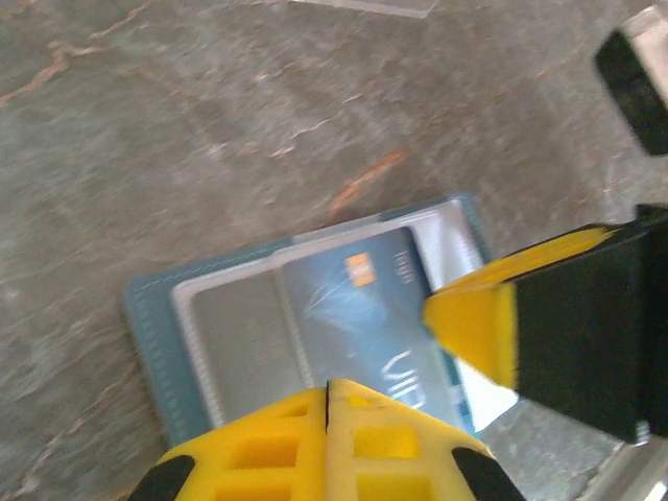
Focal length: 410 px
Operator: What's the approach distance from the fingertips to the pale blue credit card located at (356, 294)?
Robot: Still 0.053 m.
